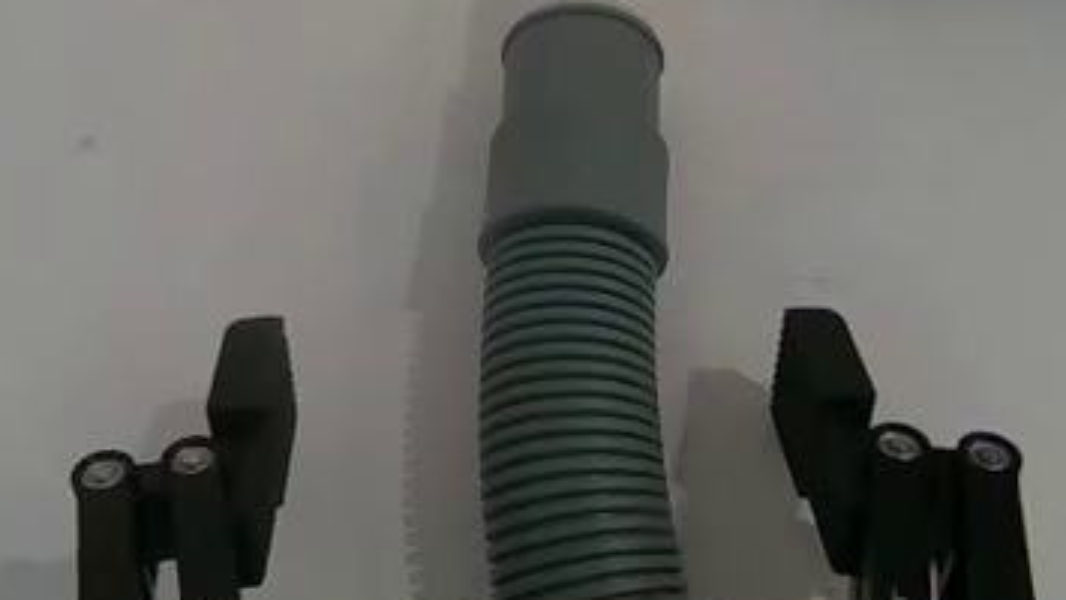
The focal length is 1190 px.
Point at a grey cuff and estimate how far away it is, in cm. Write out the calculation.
Location: (575, 139)
Endpoints: (497, 124), (662, 135)
Apparent size = sqrt((662 - 497)**2 + (135 - 124)**2) = 165 px
Real size ~ 2.0 cm
Depth = focal length * real size / apparent size = 1190 * 2.0 / 165 = 14.4 cm
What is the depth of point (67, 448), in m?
0.14
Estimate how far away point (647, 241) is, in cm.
13.4
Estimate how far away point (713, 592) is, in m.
0.13
